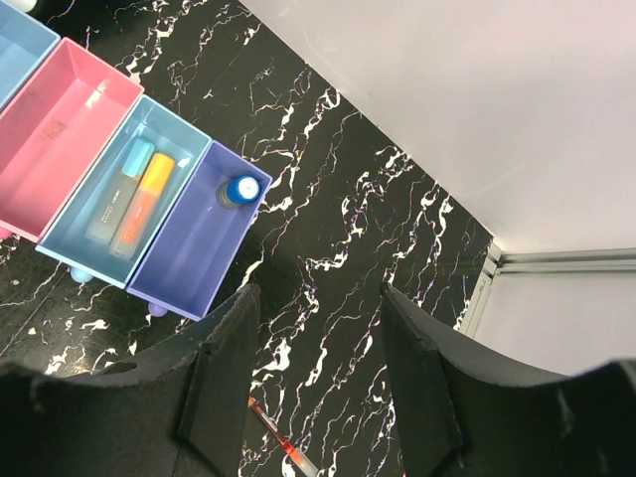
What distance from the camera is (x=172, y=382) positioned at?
0.215 ft

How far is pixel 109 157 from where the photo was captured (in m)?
0.382

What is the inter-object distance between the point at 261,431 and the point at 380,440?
179 millimetres

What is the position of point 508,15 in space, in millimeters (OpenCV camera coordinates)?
(175, -213, 360)

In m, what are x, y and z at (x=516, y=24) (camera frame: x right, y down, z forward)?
(0.183, -0.206, 0.363)

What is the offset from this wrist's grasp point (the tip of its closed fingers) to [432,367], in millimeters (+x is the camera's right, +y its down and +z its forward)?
(24, 6, -70)

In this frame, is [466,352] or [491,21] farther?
[491,21]

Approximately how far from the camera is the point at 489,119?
1.555ft

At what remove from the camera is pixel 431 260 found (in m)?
0.612

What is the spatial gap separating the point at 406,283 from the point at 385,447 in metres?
0.234

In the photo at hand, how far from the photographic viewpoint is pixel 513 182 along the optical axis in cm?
54.7

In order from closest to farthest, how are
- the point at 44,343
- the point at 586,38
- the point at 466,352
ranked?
the point at 466,352
the point at 586,38
the point at 44,343

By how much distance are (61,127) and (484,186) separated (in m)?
0.546

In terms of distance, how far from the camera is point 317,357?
0.506 meters

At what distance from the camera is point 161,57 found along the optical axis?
442 millimetres

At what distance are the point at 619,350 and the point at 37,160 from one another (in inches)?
28.24

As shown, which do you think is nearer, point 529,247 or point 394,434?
point 394,434

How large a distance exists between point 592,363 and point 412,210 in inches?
12.73

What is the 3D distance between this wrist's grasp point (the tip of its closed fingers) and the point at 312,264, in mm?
364

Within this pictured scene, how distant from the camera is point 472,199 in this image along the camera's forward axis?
62.6cm

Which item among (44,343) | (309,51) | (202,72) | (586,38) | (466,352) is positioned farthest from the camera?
(309,51)

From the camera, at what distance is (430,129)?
53.7 centimetres

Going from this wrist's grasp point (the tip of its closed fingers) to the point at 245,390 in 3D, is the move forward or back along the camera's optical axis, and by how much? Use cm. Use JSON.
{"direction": "back", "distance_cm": 2.5}

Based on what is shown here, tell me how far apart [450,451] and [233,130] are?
462 mm

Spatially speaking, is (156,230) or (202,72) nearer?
(156,230)

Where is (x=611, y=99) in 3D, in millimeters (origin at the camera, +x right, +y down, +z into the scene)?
(287, -142, 381)

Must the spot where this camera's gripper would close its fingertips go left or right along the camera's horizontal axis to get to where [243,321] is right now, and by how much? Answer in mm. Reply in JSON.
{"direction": "left", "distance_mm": 22}
